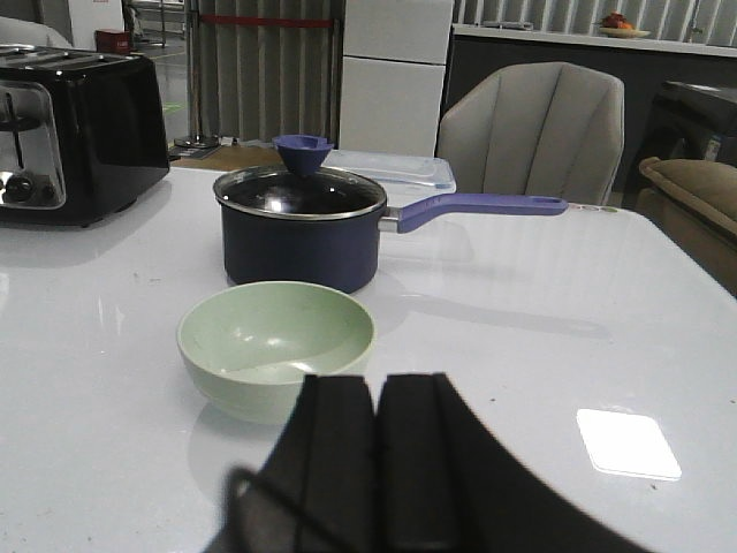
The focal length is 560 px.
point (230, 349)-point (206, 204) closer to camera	point (230, 349)
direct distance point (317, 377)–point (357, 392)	9 mm
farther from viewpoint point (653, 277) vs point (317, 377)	point (653, 277)
